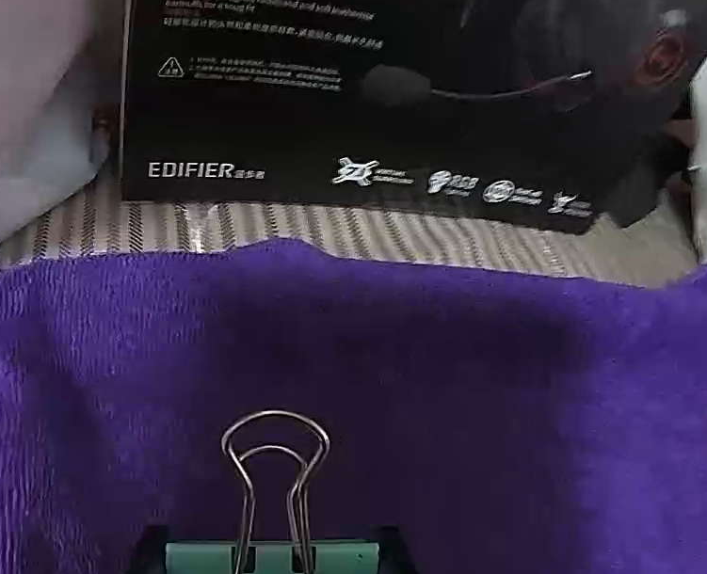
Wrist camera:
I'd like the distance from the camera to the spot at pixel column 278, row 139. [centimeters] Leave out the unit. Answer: 18.6
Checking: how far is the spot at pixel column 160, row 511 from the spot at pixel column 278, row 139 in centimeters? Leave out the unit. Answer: 12.2
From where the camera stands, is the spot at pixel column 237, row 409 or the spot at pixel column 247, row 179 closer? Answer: spot at pixel column 237, row 409
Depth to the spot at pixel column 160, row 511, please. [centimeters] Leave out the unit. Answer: 11.7
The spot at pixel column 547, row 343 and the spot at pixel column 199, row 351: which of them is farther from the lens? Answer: spot at pixel column 547, row 343
